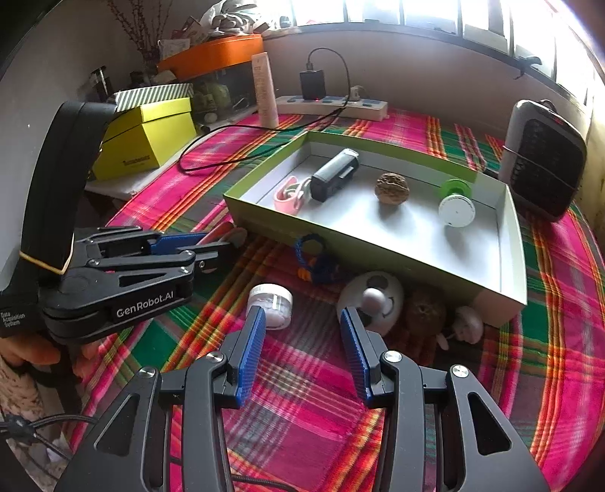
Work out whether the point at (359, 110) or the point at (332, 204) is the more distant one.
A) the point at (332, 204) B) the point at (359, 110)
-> B
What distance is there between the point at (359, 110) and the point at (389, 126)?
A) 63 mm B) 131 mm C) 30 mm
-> A
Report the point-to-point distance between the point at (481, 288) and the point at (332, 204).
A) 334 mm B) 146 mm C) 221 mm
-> B
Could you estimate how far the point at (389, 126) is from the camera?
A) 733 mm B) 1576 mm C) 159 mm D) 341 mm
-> D
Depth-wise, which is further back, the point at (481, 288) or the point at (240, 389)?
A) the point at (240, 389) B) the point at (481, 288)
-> B
